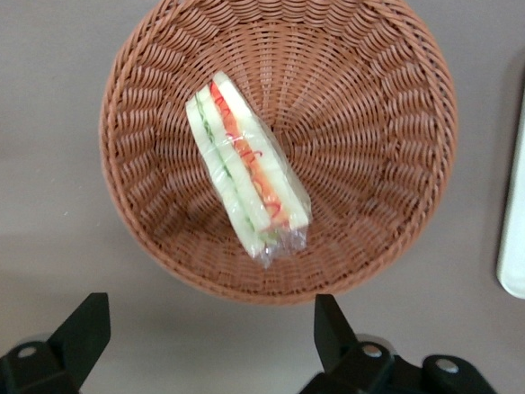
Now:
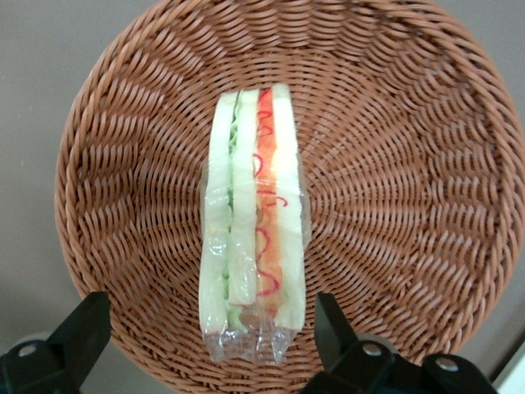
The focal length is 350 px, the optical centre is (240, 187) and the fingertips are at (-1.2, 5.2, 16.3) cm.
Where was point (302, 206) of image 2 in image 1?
[273, 149]
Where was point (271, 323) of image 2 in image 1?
[289, 229]
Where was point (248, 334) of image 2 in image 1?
[277, 243]
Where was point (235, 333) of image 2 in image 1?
[270, 247]
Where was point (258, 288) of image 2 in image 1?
[270, 215]
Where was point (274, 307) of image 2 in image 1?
[285, 219]
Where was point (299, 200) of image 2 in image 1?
[269, 146]
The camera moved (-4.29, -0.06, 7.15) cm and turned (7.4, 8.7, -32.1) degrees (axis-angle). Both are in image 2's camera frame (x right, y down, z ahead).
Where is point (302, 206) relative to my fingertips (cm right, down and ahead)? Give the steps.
Match in image 1: (273, 149)
Lens distortion: small
With the camera's turn undone = (273, 149) rotated by (-7.4, -8.7, 32.1) degrees = (225, 201)
Shift in x = 225 - 302 = -77 px
Pixels from centre = 225 - 240 = -15 px
Depth = (focal length * move right - pixels from centre * move ahead) / shift = (350 * (-4.29) - (-15) * 7.15) / (-77) = (-1501.5 - (-107.25)) / (-77) = -1394.25 / (-77) = 18.1 cm
Right of the camera = (x - centre x) * depth / focal length = (302 - 240) * 18.1 / 350 = 3.2 cm
Down from the camera = (y - centre y) * depth / focal length = (206 - 187) * 18.1 / 350 = 1.0 cm
Offset = (right, down, depth) - fingertips = (3.2, 1.0, 18.1) - (-1.2, 5.2, 16.3) = (4.4, -4.2, 1.8) cm
Would closing now pinch that exact spot? no
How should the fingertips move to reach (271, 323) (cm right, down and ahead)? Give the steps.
Match in image 1: (289, 229)
Lens distortion: small
With the camera's turn undone = (289, 229) rotated by (-7.4, -8.7, 32.1) degrees = (196, 279)
Shift in x = 196 - 271 = -75 px
Pixels from centre = 196 - 240 = -44 px
Depth = (focal length * move right - pixels from centre * move ahead) / shift = (350 * (-4.29) - (-44) * 7.15) / (-75) = (-1501.5 - (-314.6)) / (-75) = -1186.9 / (-75) = 15.8 cm
Right of the camera = (x - centre x) * depth / focal length = (271 - 240) * 15.8 / 350 = 1.4 cm
Down from the camera = (y - centre y) * depth / focal length = (323 - 187) * 15.8 / 350 = 6.1 cm
Offset = (right, down, depth) - fingertips = (1.4, 6.1, 15.8) - (-1.2, 5.2, 16.3) = (2.6, 0.9, -0.5) cm
Would closing now pinch that exact spot? maybe
